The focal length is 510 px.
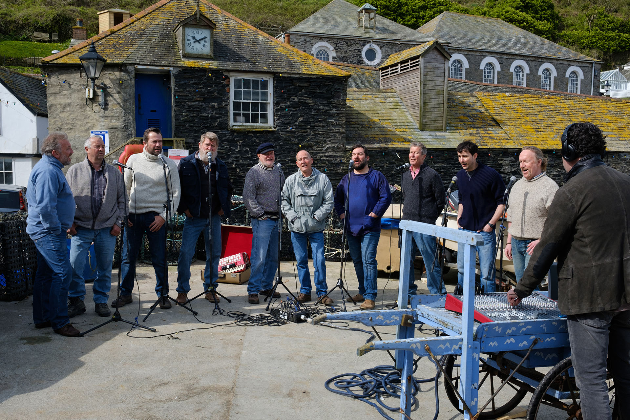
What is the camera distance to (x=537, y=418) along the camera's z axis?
11.5 feet

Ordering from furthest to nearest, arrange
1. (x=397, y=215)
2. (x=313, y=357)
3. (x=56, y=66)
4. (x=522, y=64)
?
(x=522, y=64)
(x=56, y=66)
(x=397, y=215)
(x=313, y=357)

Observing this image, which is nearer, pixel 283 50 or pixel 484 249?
pixel 484 249

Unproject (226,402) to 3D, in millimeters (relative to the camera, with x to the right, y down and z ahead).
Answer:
(-627, 1357, 3588)

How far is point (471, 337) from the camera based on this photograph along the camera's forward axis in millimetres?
2826

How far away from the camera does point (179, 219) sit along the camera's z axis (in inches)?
377

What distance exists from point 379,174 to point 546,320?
378cm

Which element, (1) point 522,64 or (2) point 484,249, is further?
(1) point 522,64

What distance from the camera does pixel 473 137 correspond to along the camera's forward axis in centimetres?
1612

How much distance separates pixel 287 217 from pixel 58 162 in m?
2.73

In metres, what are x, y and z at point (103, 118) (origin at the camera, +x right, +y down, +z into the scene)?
(-5.37, -2.32, 12.90)

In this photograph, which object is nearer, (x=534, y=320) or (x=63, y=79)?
(x=534, y=320)

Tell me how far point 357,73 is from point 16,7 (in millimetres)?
40197

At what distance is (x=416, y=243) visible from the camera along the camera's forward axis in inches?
251

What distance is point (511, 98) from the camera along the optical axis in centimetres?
1916

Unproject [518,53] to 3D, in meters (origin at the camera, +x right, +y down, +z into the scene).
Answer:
(13.85, -10.68, 34.62)

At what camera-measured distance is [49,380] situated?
393 cm

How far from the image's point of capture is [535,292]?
12.4 ft

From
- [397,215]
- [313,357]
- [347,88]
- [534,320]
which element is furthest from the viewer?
[347,88]

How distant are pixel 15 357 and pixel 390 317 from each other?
3348 mm

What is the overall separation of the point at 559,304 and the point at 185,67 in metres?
11.8

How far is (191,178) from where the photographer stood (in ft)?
20.6

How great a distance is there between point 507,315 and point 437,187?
126 inches
